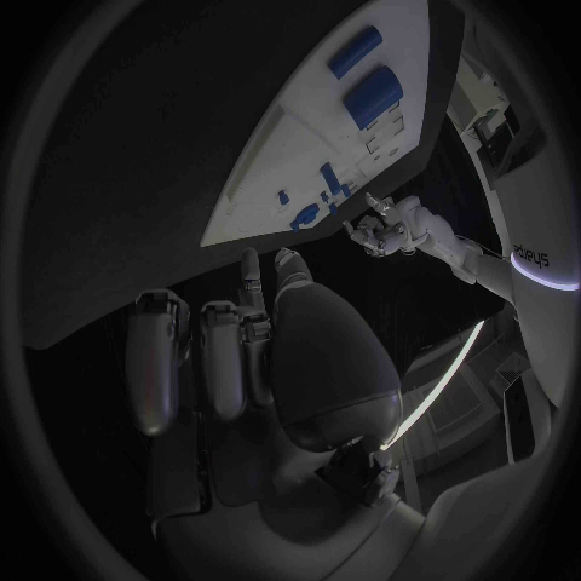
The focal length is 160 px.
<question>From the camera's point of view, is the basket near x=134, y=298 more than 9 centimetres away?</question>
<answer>No basket visible.</answer>
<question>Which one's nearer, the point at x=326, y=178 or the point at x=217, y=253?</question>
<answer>point at x=326, y=178</answer>
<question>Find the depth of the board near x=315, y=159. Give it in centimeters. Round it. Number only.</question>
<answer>19</answer>
